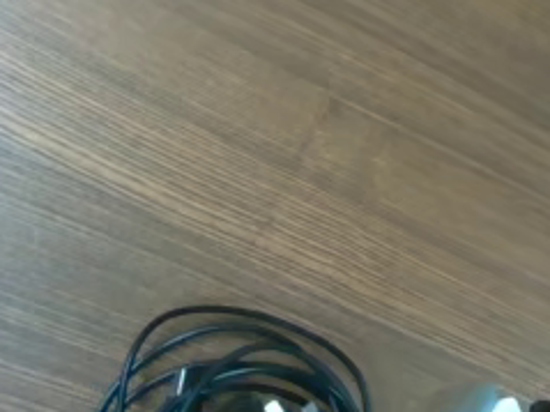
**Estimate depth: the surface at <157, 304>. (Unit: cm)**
36.8

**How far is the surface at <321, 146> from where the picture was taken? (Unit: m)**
0.405

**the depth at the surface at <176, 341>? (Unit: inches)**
14.4

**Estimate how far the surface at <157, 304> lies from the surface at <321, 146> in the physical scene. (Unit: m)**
0.117

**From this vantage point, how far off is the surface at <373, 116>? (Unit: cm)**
41.7

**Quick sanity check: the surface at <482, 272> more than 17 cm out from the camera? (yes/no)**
yes

